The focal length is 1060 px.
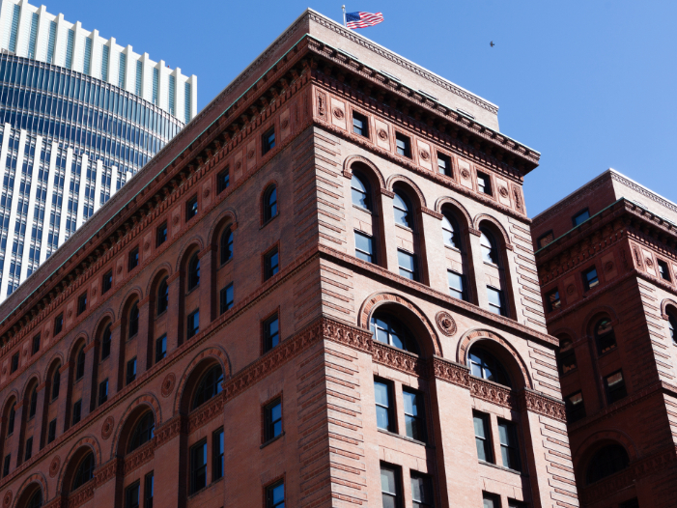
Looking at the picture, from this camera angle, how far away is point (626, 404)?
206 ft

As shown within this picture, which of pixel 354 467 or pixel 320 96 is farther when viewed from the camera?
pixel 320 96

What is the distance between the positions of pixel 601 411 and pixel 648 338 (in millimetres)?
5170

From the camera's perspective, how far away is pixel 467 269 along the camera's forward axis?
53428 millimetres

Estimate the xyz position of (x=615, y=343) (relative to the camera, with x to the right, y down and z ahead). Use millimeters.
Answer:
(16892, 5440, 65475)

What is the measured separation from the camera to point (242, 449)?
153 feet

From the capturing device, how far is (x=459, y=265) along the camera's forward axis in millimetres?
53218

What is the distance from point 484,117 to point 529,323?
523 inches

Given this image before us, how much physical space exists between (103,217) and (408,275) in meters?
25.4

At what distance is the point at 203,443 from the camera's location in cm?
4997

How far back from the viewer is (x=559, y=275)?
232 feet

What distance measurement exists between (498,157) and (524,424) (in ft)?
52.8

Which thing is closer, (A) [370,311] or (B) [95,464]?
(A) [370,311]

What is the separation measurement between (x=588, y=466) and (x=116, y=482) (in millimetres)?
28312

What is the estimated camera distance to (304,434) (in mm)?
42900

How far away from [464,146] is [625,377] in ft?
58.6

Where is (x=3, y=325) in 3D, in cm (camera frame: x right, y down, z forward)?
(-2276, 489, 7136)

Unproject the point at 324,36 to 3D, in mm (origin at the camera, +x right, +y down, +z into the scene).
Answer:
(-695, -11219, 54441)

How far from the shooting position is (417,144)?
55.3 metres

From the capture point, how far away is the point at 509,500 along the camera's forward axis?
47.3m

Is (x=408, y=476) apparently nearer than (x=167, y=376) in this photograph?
Yes
